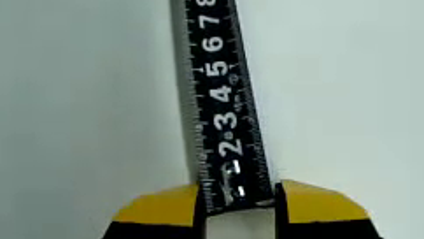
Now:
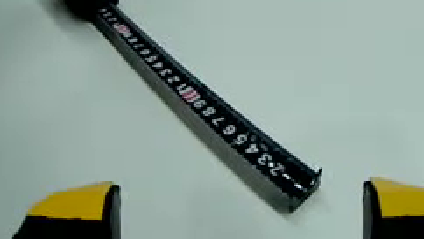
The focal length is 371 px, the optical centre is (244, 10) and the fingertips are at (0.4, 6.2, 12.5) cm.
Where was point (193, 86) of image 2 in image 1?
out of view
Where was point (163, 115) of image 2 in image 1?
out of view
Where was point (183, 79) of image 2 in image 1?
out of view
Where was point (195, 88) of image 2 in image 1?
out of view
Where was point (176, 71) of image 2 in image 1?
out of view
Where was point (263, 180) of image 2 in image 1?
[200, 152]
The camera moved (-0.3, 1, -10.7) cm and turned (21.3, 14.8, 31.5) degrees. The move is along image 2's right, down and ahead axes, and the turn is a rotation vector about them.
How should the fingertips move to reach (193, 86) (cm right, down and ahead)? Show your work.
Match in image 1: out of view, so can't triangulate
Depth ≈ 24.8 cm
Right of the camera ≈ -3.5 cm
Down from the camera ≈ 5.2 cm
Offset = (right, down, depth) − fingertips = (-3.5, 5.2, 24.8) − (0.4, 6.2, 12.5) = (-3.9, -1.0, 12.3) cm
If I closed now, would that point be between the fingertips? no
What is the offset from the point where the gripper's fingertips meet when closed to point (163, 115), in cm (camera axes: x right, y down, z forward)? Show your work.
Match in image 1: out of view, so can't triangulate
Depth ≈ 24.7 cm
Right of the camera ≈ -5.6 cm
Down from the camera ≈ 7.2 cm
Offset = (right, down, depth) − fingertips = (-5.6, 7.2, 24.7) − (0.4, 6.2, 12.5) = (-6.0, 1.0, 12.2) cm
If I closed now, would that point be between the fingertips? no
